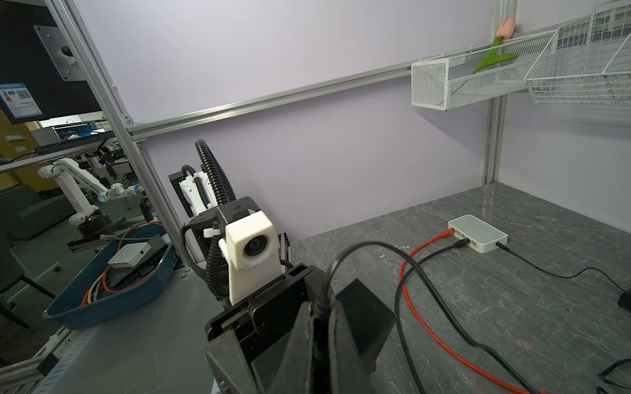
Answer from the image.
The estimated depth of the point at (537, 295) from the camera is 38.3 centimeters.
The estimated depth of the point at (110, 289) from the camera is 61.8 centimeters.
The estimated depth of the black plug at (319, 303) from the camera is 8.8 centimeters.
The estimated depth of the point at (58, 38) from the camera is 53.9 centimeters.
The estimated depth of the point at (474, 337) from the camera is 34.9 centimeters.
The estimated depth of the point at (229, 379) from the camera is 14.3 centimeters.
